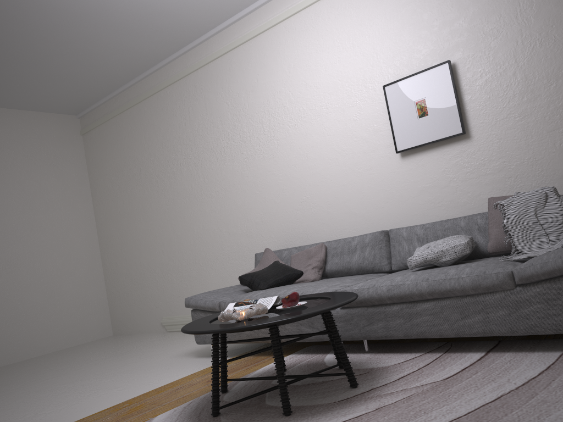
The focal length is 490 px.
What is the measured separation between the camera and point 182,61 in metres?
5.64

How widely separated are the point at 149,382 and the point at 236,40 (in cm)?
342

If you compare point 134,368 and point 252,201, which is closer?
point 134,368

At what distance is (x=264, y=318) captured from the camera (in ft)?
7.70

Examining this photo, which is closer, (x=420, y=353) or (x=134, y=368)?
(x=420, y=353)

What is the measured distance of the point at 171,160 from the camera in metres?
5.86

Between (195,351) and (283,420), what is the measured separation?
2439 mm

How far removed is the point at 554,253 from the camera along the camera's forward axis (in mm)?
2447

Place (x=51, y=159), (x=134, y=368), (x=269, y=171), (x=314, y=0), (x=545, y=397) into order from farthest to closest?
(x=51, y=159) > (x=269, y=171) > (x=314, y=0) > (x=134, y=368) > (x=545, y=397)

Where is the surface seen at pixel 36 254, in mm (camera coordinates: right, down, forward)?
(-3419, 551, 6299)

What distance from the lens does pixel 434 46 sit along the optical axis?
12.5 feet

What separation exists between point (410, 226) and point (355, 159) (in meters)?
0.90

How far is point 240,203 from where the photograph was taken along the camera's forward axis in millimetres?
5197

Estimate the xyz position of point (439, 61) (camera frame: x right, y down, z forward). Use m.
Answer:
(1.08, -1.17, 3.78)

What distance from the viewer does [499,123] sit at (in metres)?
3.54

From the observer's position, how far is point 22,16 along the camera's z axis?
4333 mm

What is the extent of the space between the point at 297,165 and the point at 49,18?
2.64m

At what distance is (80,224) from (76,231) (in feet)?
0.40

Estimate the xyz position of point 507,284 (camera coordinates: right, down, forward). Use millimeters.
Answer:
(1039, 370, 2453)

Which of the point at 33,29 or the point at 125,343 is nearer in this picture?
the point at 33,29

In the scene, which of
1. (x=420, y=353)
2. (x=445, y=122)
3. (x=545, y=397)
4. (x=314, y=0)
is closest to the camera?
(x=545, y=397)

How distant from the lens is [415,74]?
384 cm

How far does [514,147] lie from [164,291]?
4.41m
